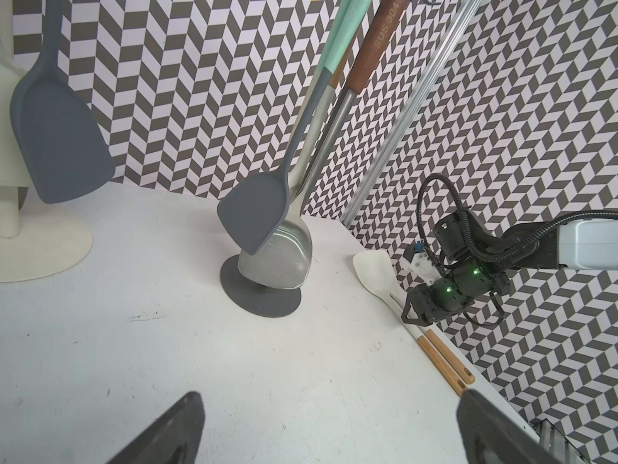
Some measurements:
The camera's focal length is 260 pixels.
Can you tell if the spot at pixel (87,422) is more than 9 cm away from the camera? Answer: yes
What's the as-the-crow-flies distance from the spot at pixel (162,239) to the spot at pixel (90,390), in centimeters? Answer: ~23 cm
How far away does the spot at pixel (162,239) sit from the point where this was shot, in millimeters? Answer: ~418 mm
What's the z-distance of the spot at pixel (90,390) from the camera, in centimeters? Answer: ~22 cm
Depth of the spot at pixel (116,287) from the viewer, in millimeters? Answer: ~316 mm
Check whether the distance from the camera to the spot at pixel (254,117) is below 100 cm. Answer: yes
